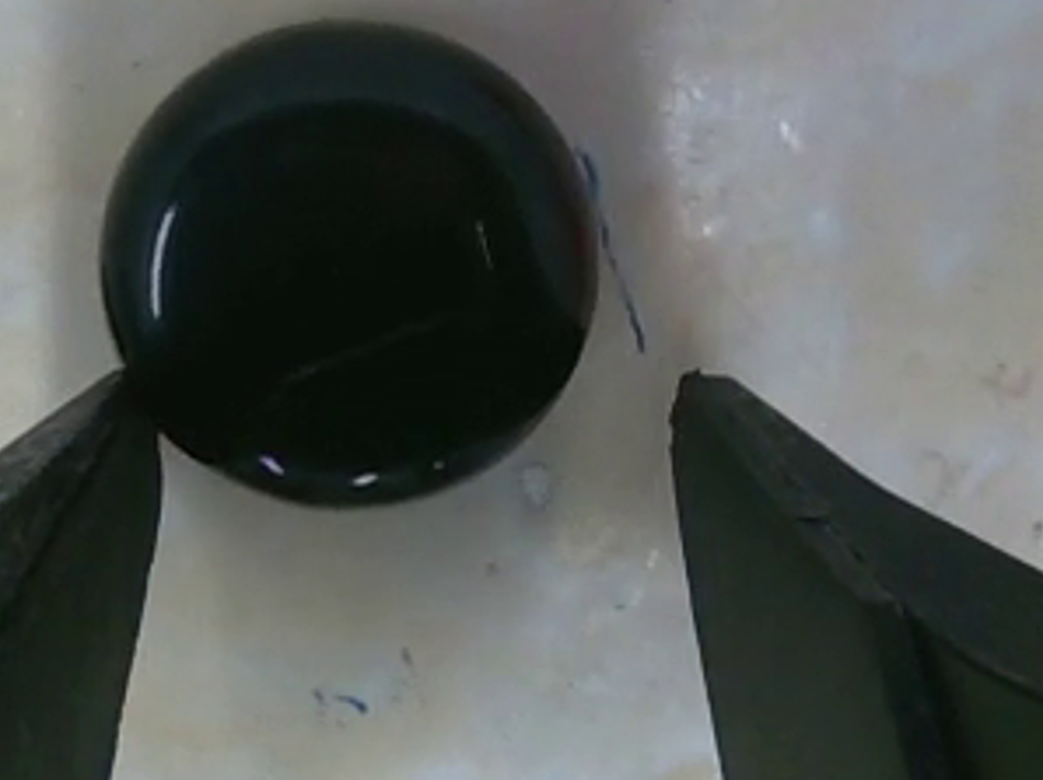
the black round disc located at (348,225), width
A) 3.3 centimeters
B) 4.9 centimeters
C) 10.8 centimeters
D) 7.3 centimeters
B)
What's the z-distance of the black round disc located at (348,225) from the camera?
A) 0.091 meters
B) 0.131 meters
B)
